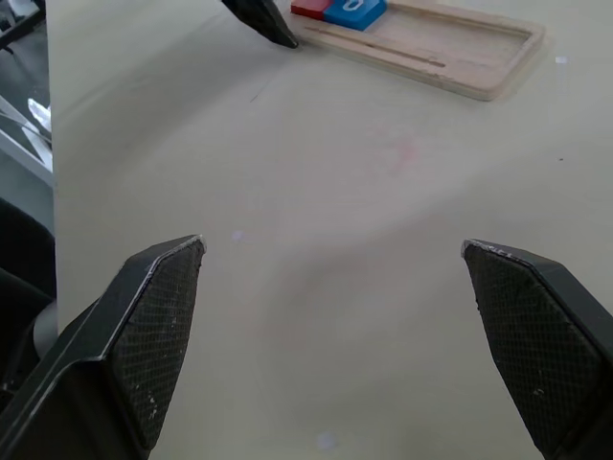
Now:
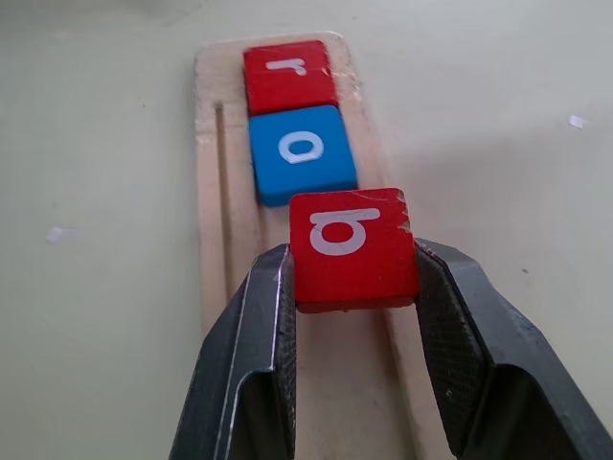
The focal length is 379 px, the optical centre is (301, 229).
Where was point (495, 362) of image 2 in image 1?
on the gripper
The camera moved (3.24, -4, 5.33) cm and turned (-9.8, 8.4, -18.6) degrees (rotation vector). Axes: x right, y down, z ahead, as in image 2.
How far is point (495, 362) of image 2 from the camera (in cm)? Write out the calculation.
In image 1: it moves with the camera, so can't triangulate
Depth by eye ≈ 5.8 cm
